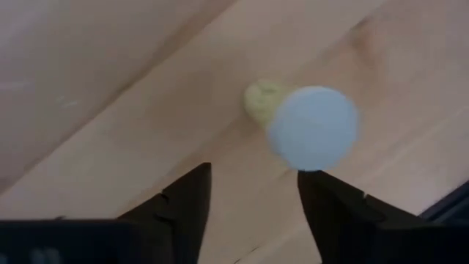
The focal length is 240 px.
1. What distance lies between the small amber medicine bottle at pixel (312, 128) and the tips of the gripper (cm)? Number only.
4.4
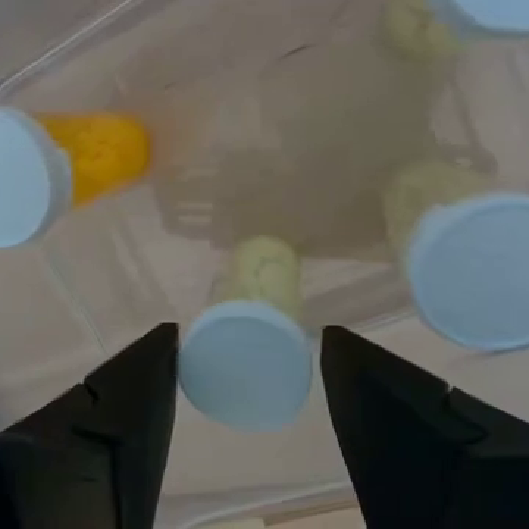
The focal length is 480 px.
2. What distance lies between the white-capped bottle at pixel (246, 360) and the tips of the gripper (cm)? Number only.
1.6
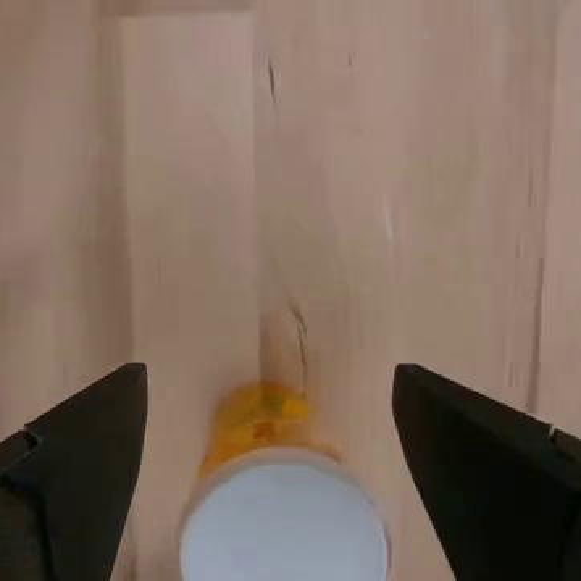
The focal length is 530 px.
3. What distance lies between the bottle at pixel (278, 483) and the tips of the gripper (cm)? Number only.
2.1
